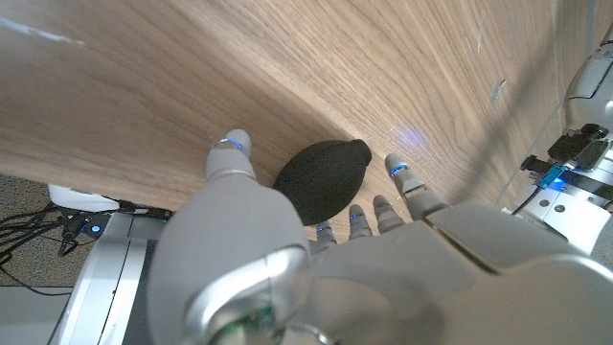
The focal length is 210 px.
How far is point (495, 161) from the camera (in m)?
0.392
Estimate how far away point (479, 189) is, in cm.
40.3
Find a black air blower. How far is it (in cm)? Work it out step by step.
Pixel: (321, 182)
Edge pixels: (304, 148), (350, 201)
Span in the image = √((350 - 304)² + (201 - 148)²) = 70 px
Real span ≈ 5.1 cm
Distance from the camera = focal length · real span / span in the image = 210 · 5.1 / 70 = 15.3 cm
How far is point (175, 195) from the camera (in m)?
0.145
